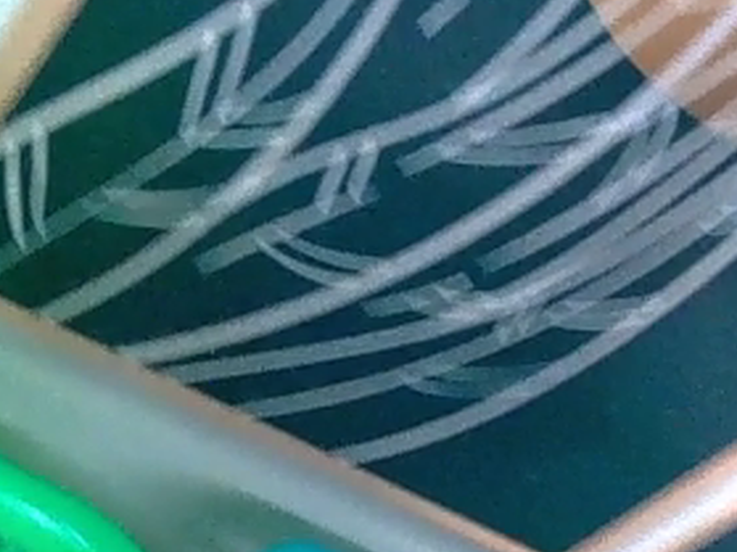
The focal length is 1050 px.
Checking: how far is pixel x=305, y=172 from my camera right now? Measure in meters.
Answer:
0.332
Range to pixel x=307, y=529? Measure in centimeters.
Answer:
44.1
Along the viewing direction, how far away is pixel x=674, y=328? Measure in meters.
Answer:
0.382
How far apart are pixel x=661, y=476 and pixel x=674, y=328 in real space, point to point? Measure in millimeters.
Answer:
89
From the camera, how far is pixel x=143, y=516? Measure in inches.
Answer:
16.7
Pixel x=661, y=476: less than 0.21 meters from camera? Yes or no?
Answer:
No.
